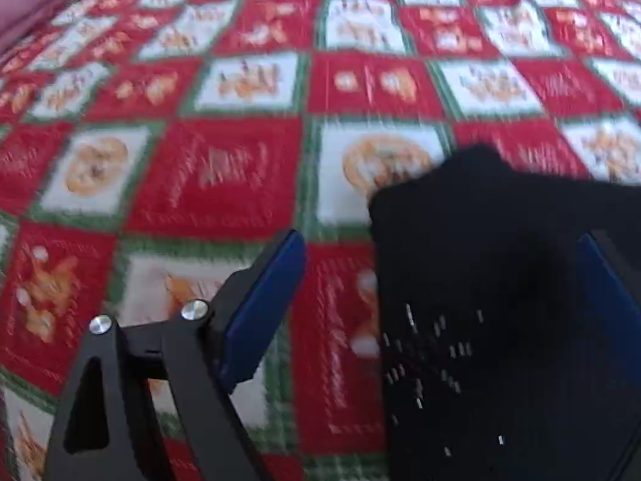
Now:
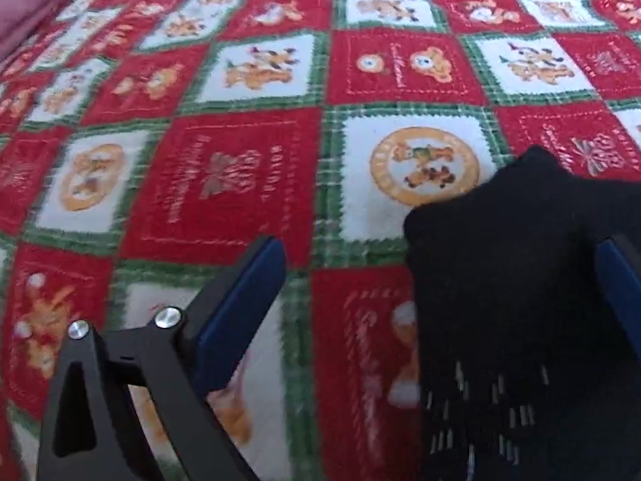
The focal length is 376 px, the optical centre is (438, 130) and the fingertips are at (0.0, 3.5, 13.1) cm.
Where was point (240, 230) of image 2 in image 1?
[232, 213]
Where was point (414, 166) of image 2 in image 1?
[380, 167]
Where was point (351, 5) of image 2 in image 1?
[331, 29]
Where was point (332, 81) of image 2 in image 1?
[312, 95]
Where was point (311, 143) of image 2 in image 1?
[294, 145]
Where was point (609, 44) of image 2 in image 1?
[563, 70]
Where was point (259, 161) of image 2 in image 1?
[249, 158]
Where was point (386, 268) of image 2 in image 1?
[353, 245]
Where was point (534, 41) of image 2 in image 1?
[493, 66]
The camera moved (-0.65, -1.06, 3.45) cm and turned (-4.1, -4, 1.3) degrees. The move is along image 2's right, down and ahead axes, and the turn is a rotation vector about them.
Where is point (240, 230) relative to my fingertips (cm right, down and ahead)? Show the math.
Same point in image 1: (232, 213)
Lens distortion: large, but it has little effect on this depth
Without the rotation = (232, 213) rotated by (4.1, 4, -1.3) degrees = (269, 187)
Parallax in y = 187 - 230 = -43 px
Pixels from centre = 187 - 130 = 57 px
Depth = (focal length · move down - pixels from centre · move ahead) / parallax = (376 · (-1.06) - 57 · 3.45) / (-43) = (-398.56 - 196.65) / (-43) = -595.21 / (-43) = 13.8 cm
Right of the camera ≈ -8.3 cm
Down from the camera ≈ 4.2 cm
From the fingertips = (right, down, depth) - fingertips = (-8.3, 4.2, 13.8) - (0.0, 3.5, 13.1) = (-8.3, 0.7, 0.7) cm
If I closed now, would that point be between the fingertips? no
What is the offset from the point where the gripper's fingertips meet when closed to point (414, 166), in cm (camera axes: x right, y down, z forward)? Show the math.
Same point in image 1: (380, 167)
Lens distortion: small
Without the rotation = (380, 167) rotated by (4.1, 4, -1.3) degrees = (407, 141)
Parallax in y = 141 - 166 = -25 px
Pixels from centre = 141 - 130 = 11 px
Depth = (focal length · move down - pixels from centre · move ahead) / parallax = (376 · (-1.06) - 11 · 3.45) / (-25) = (-398.56 - 37.95) / (-25) = -436.51 / (-25) = 17.5 cm
Right of the camera = (x - centre x) · depth / focal length = (414 - 438) · 17.5 / 376 = -1.1 cm
Down from the camera = (y - centre y) · depth / focal length = (166 - 130) · 17.5 / 376 = 1.7 cm
From the fingertips = (right, down, depth) - fingertips = (-1.1, 1.7, 17.5) - (0.0, 3.5, 13.1) = (-1.1, -1.8, 4.4) cm
If I closed now, would that point be between the fingertips? no
